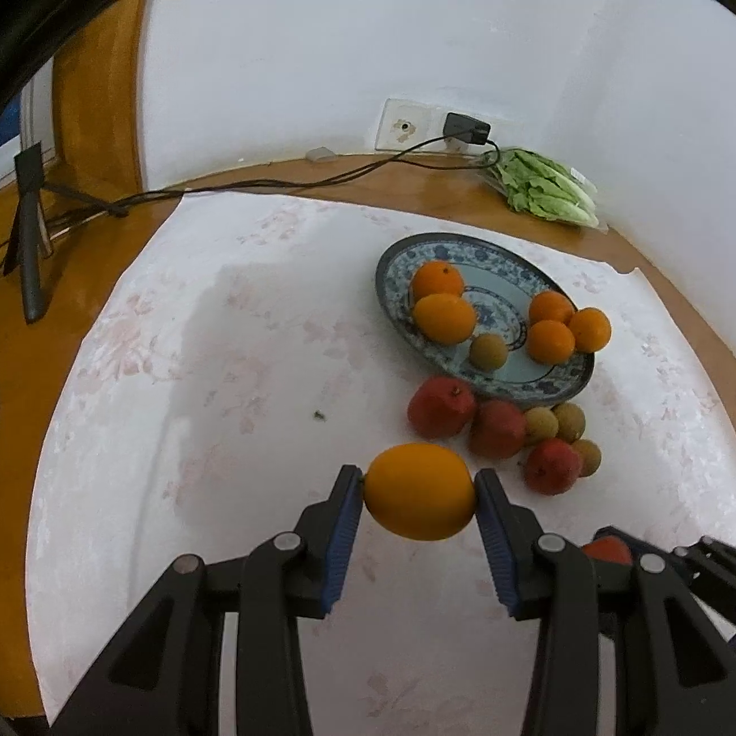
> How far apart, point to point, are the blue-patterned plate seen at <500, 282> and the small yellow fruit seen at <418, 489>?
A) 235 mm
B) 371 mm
A
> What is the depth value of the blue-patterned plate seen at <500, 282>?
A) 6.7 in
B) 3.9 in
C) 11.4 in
C
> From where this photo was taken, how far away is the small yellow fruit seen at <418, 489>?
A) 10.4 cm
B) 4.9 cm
A
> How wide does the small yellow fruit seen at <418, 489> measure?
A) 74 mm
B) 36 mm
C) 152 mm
B
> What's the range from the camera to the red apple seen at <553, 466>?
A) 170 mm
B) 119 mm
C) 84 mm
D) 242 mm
A
